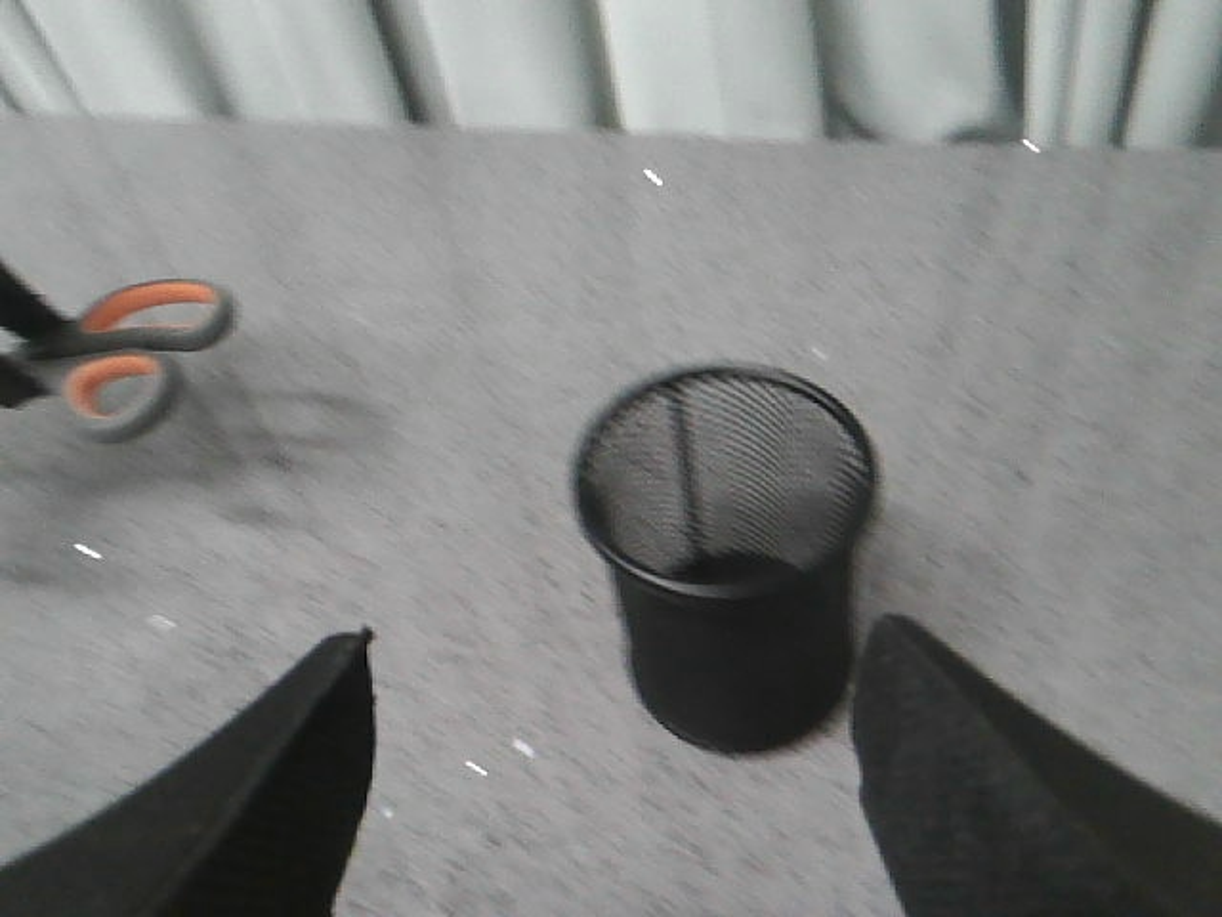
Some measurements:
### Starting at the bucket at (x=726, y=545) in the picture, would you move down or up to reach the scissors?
Up

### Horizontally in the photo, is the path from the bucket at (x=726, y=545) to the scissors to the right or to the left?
Left

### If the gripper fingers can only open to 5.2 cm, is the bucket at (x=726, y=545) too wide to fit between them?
Yes

